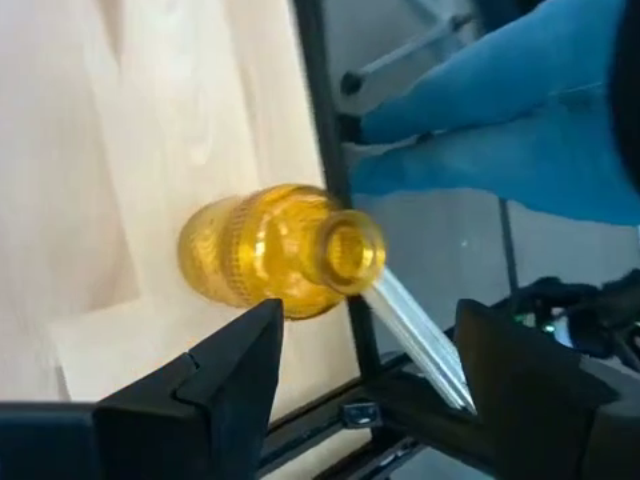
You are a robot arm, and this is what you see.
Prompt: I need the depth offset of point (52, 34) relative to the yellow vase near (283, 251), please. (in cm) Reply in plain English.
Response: I'd say 4.1 centimetres.

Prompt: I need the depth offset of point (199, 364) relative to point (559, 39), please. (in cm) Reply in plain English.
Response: I'd say -54.2 centimetres.

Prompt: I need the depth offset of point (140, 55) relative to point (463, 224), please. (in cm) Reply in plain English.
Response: I'd say -147.4 centimetres.

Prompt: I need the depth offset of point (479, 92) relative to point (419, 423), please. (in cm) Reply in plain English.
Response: I'd say 48.7 centimetres.

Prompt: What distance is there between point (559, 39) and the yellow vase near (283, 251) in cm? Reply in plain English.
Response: roughly 63.5 centimetres

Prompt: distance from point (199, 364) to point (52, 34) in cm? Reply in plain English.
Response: The distance is about 23.1 centimetres.

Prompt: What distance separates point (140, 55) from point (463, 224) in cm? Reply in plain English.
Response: It comes to 162.4 centimetres.

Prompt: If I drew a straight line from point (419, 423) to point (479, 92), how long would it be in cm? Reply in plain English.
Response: Roughly 65.9 centimetres.

